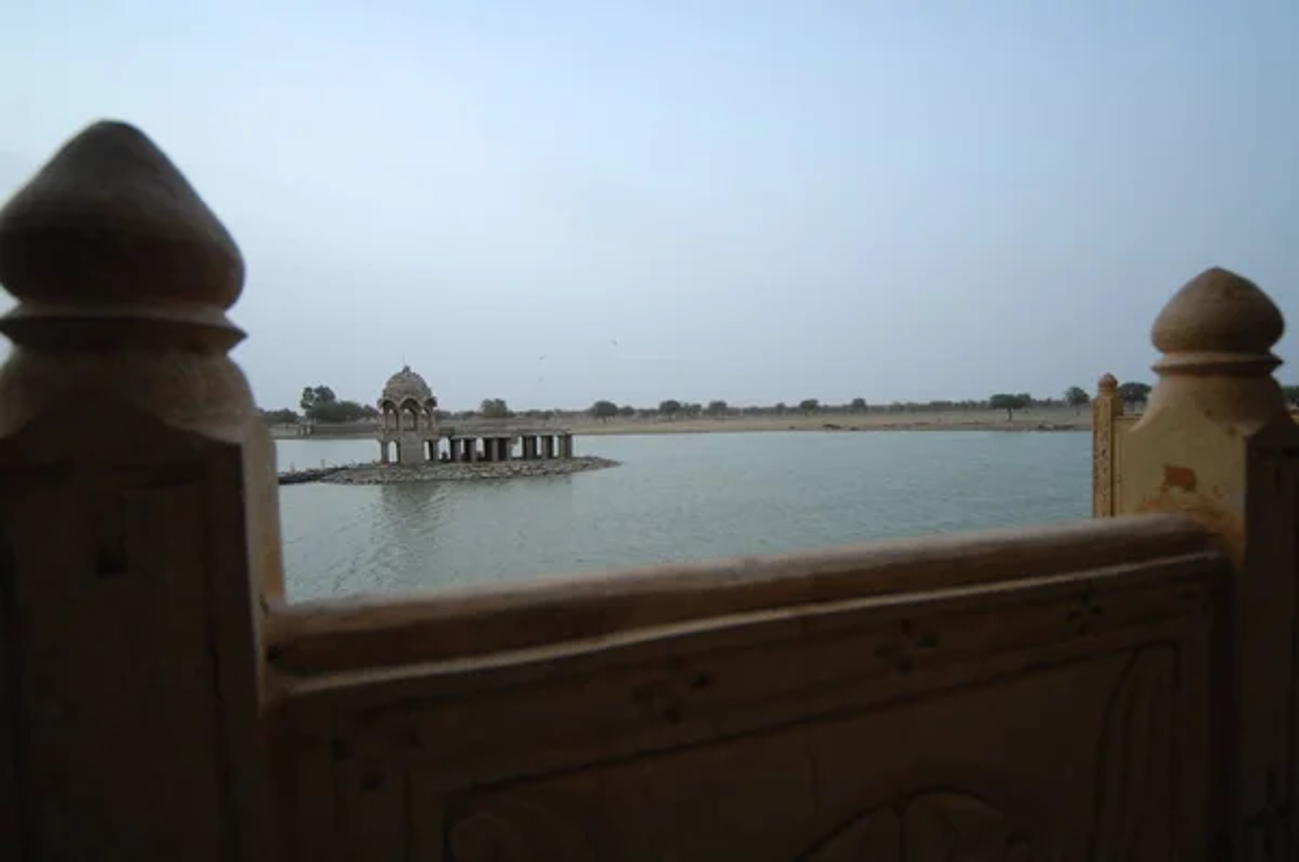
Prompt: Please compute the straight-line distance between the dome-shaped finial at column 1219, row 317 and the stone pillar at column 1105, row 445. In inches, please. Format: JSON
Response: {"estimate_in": 94.9}

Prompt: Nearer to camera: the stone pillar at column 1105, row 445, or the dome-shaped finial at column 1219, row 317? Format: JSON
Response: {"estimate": "dome-shaped finial"}

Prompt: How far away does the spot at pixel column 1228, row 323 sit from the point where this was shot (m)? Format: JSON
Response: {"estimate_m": 1.053}

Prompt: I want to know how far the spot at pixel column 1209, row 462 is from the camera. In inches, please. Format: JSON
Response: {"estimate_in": 41.9}

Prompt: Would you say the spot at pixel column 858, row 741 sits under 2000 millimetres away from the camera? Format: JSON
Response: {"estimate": true}

